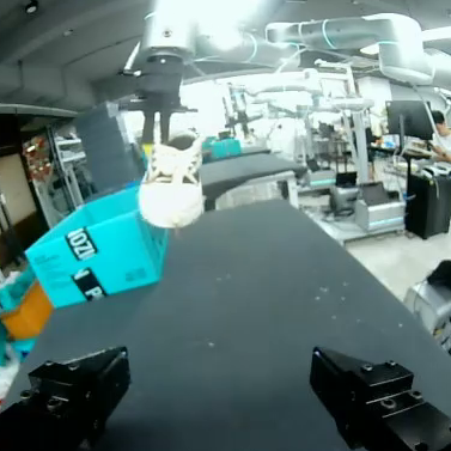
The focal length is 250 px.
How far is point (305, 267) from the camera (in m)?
0.457
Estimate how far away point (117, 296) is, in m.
0.509
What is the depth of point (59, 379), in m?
0.065
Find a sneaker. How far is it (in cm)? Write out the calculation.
Pixel: (170, 197)
Endpoints: (142, 180), (199, 180)
Apparent span = 199 − 142 = 57 px
Physical span ≈ 8.4 cm
Depth = focal length × physical span / apparent span = 250 × 8.4 / 57 = 36.8 cm
